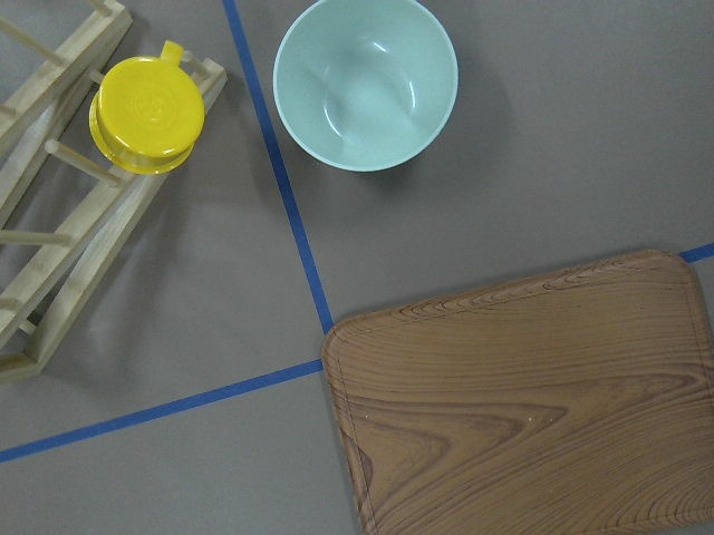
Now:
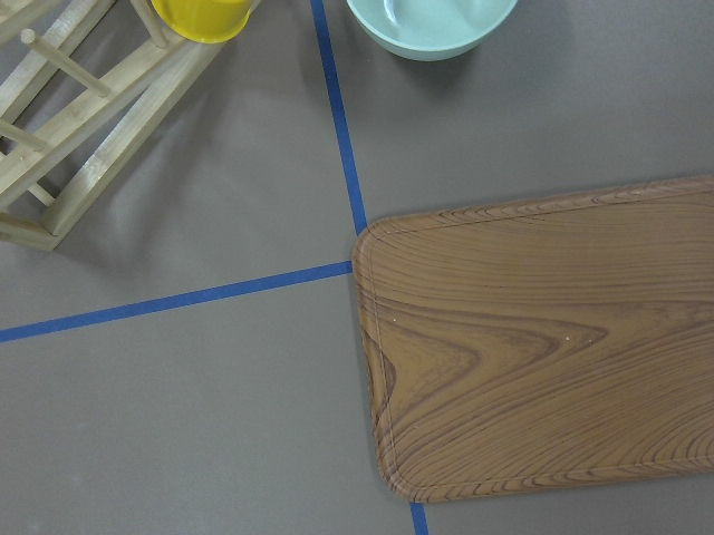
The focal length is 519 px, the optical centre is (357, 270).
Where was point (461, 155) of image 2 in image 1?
[416, 248]
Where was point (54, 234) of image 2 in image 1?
[39, 361]
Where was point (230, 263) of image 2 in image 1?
[207, 371]
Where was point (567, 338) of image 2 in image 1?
[529, 419]
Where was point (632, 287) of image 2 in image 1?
[586, 366]
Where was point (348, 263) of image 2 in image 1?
[319, 362]
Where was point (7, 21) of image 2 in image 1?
out of view
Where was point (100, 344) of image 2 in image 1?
[97, 458]
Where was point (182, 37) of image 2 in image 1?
[131, 173]
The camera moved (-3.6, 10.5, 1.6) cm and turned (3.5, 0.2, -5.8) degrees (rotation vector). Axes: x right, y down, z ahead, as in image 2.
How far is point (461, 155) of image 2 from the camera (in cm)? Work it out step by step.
Same point in image 1: (416, 248)
Lens distortion: small
With the camera's turn undone = (416, 248) rotated by (-3.5, -0.2, 5.8) degrees = (414, 286)
Parallax in y = 286 - 155 = 131 px
Pixels from centre = 286 - 270 = 16 px
Depth = (focal length × move down - pixels from centre × move ahead) / parallax = (519 × 10.5 - 16 × 1.6) / 131 = (5449.5 - 25.6) / 131 = 5423.9 / 131 = 41.4 cm
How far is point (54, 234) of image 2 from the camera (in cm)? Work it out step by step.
Same point in image 1: (39, 361)
Lens distortion: small
With the camera's turn undone = (39, 361) rotated by (-3.5, -0.2, 5.8) degrees = (24, 361)
Parallax in y = 361 - 234 = 127 px
Pixels from centre = 361 - 270 = 91 px
Depth = (focal length × move down - pixels from centre × move ahead) / parallax = (519 × 10.5 - 91 × 1.6) / 127 = (5449.5 - 145.6) / 127 = 5303.9 / 127 = 41.8 cm
